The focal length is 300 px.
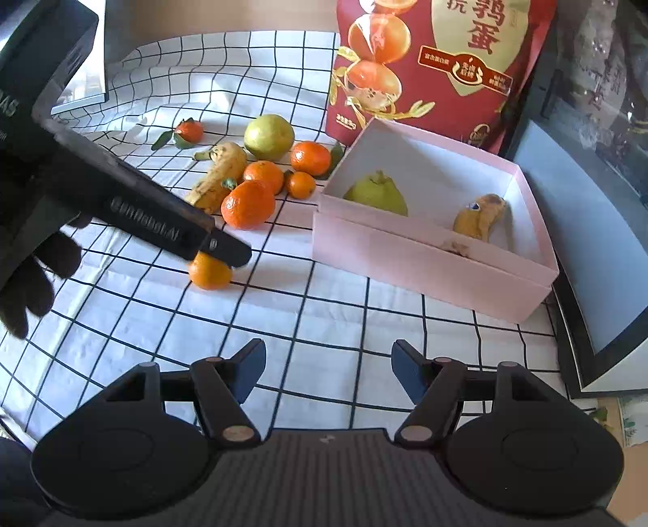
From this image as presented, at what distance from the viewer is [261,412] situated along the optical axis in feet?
0.554

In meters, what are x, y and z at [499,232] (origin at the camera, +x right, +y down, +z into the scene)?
(0.194, -0.046, 0.302)

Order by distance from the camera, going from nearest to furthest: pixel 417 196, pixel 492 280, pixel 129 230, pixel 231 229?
1. pixel 129 230
2. pixel 492 280
3. pixel 231 229
4. pixel 417 196

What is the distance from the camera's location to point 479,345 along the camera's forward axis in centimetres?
21.2

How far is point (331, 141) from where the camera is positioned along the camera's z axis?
0.418 m

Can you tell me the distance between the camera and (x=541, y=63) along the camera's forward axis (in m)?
0.254

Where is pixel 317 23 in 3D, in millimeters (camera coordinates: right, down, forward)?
(-17, -384, 346)

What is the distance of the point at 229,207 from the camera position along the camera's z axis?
0.244 meters

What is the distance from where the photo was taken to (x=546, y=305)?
24.6 centimetres

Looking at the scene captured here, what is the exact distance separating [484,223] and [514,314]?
0.310ft

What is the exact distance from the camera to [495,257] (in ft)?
0.636

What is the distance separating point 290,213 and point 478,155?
237 millimetres

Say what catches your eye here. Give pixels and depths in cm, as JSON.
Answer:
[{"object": "box", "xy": [425, 264], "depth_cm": 21.9}]

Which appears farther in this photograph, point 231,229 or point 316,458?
point 231,229

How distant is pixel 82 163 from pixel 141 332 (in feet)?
0.507

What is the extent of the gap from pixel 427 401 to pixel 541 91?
1.494 ft

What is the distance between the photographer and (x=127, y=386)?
6.5 cm

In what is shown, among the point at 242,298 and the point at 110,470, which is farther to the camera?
the point at 242,298
